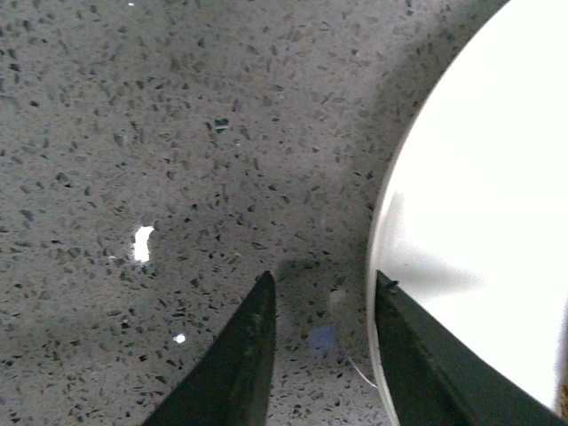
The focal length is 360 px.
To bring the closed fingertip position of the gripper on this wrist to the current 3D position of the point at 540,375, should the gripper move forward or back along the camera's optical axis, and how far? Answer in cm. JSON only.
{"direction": "forward", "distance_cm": 1.8}

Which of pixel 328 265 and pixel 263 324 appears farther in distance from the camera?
pixel 328 265

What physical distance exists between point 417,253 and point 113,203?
0.085 metres

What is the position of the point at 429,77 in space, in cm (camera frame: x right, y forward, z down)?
(4.2, 10.3, -4.1)

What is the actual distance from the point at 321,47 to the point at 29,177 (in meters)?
0.082

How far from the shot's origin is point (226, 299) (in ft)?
0.328

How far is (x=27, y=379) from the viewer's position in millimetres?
93

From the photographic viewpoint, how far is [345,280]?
105mm

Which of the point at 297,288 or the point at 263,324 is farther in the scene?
the point at 297,288

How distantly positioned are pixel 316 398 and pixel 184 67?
103 mm

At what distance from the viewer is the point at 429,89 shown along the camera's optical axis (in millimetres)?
103

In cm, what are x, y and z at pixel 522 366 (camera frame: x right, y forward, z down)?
(8.0, 11.8, 5.0)

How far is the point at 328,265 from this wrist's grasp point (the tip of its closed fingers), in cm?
0.6

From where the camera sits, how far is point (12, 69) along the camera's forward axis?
84 millimetres

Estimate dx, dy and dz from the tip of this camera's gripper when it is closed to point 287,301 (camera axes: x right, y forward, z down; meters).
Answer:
(-0.009, 0.001, 0.006)

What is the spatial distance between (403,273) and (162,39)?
90 mm

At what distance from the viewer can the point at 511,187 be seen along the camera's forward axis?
10.5cm

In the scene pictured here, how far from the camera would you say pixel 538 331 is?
4.60 inches

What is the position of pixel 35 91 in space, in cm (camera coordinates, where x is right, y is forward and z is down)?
(-6.0, 8.5, -3.1)

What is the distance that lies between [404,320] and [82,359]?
8.4cm

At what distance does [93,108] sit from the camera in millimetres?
88

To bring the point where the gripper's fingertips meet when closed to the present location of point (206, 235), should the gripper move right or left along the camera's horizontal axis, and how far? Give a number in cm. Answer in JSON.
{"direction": "left", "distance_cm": 3.1}

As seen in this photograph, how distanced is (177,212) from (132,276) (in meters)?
0.021

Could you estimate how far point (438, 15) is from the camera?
0.101 metres
